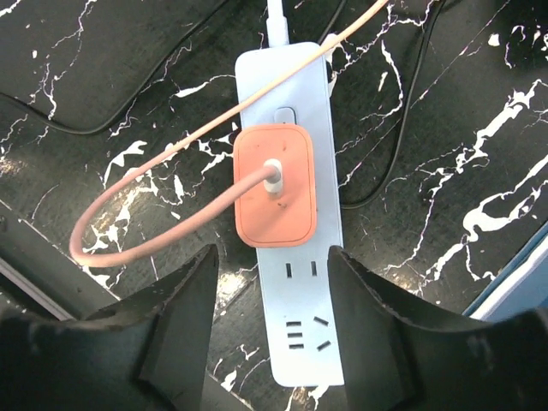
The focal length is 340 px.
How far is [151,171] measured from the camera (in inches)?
7.68

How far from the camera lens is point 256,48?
0.186 meters

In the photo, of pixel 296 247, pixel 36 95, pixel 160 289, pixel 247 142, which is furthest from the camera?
pixel 36 95

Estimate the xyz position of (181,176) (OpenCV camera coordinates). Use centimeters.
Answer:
(-5.5, -1.9, 19.5)

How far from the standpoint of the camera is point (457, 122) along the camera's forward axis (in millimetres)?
189

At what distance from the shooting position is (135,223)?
199 millimetres

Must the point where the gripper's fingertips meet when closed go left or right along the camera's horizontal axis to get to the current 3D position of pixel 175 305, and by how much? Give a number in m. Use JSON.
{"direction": "left", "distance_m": 0.025}

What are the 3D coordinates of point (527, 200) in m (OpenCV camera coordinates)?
(0.146, -0.005, 0.193)

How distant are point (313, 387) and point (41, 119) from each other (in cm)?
22.9

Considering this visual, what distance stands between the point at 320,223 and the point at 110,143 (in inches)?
5.11

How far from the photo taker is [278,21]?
162 millimetres

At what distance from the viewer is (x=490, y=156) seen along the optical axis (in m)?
0.191

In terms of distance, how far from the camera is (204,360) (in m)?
0.119

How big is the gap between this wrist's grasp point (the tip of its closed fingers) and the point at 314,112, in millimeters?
69

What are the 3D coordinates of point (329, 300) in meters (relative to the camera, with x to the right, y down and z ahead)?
(0.027, 0.047, 0.173)

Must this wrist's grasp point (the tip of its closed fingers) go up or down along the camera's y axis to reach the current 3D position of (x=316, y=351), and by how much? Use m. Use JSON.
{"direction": "down", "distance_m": 0.055}

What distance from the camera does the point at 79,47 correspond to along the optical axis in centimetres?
18.8

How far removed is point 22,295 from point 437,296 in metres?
0.255

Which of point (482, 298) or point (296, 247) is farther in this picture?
point (482, 298)

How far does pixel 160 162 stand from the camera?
0.195 meters

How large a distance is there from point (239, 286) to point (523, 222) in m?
0.172

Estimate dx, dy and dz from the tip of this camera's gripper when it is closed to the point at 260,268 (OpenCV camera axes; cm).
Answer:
(-0.7, 1.1, 2.3)

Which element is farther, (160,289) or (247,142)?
(247,142)

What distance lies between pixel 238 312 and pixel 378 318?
142 mm

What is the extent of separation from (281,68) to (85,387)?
0.484 ft

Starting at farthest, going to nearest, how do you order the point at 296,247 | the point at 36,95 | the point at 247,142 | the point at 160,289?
the point at 36,95 > the point at 296,247 > the point at 247,142 > the point at 160,289

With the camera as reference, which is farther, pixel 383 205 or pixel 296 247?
pixel 383 205
